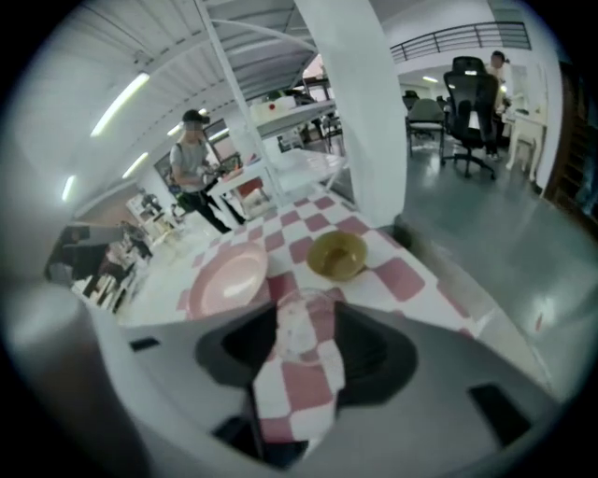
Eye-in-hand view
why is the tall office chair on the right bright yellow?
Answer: it isn't yellow, the office chair is black.
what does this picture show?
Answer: it's a fisheye view from a gripper over a checkered tablecloth with a few dishes on it, in a workshop or office space with people in the background.
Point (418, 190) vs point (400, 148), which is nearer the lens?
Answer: point (400, 148)
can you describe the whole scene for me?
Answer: a gripper is reaching over a table with a red and white checkered cloth, which holds a pink dish, a yellowish-brown bowl and something clear and round between the jaws. behind it is a bright indoor workspace with a white pillar, shelves, desks and office chairs. a person in a cap stands on the left and another person is at the back right.
